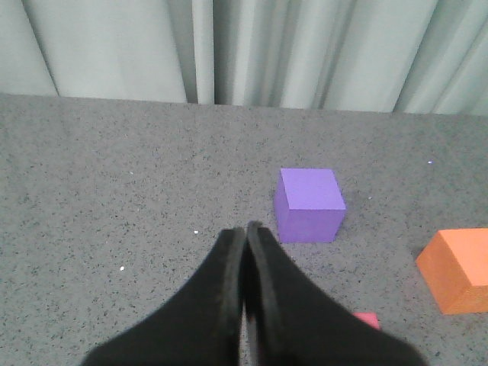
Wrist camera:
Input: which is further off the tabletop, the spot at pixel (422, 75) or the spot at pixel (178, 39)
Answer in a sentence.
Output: Of the spot at pixel (422, 75) and the spot at pixel (178, 39), the spot at pixel (178, 39) is higher.
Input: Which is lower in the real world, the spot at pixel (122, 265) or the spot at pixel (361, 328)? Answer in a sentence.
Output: Of the spot at pixel (122, 265) and the spot at pixel (361, 328), the spot at pixel (122, 265) is lower.
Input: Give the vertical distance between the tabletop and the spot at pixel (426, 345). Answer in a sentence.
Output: Measured up from the tabletop, the spot at pixel (426, 345) is at 0 mm.
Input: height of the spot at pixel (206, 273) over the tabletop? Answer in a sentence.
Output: Relative to the tabletop, the height of the spot at pixel (206, 273) is 272 mm.
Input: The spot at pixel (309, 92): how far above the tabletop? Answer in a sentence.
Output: Measured up from the tabletop, the spot at pixel (309, 92) is at 21 mm.
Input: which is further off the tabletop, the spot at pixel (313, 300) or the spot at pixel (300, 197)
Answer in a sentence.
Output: The one that's higher is the spot at pixel (313, 300).
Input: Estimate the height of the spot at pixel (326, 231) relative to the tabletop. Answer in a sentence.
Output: The spot at pixel (326, 231) is 23 mm above the tabletop.
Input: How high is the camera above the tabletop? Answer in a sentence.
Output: The camera is 348 mm above the tabletop.
